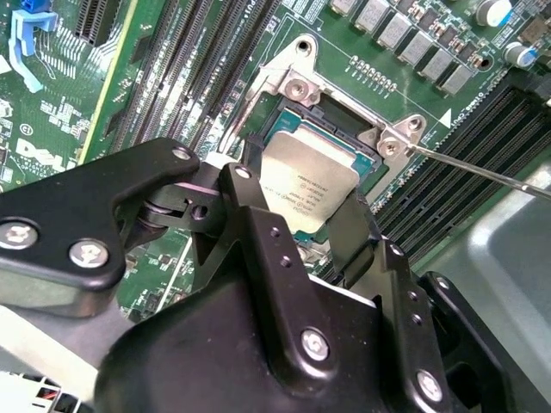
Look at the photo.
[request] Quick check: how far is the cpu near (307, 176) from point (409, 149)?
[reply] 0.045m
[request] From point (481, 19), how far is point (386, 126)?
[reply] 0.047m
[request] depth of the cpu near (307, 176)
[reply] 0.144m
[request] Can you tell me whether point (376, 255) or point (409, 149) is closer to the camera?
[reply] Point (376, 255)
[request] Give me the range from the camera to point (219, 81).
[reply] 0.130m
